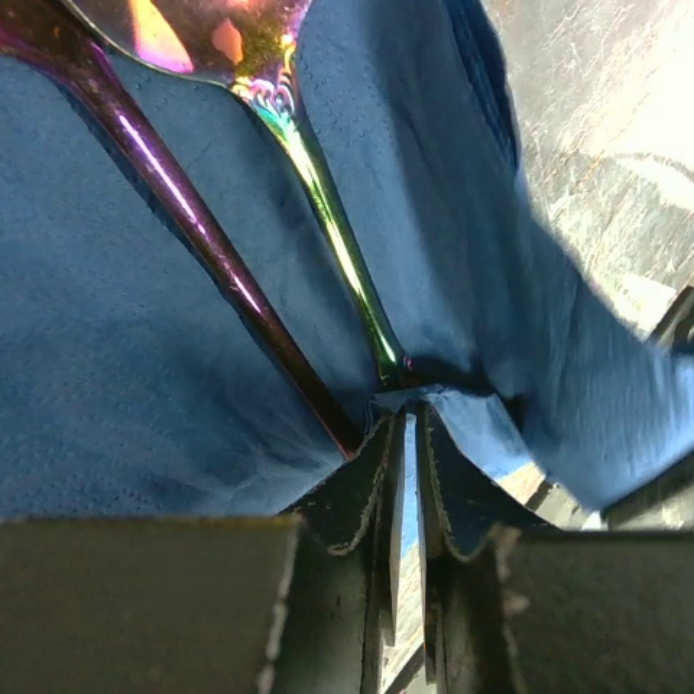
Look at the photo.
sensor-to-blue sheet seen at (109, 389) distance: 8.7 centimetres.
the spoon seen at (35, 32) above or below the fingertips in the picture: Above.
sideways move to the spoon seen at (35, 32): Left 4.1 centimetres.
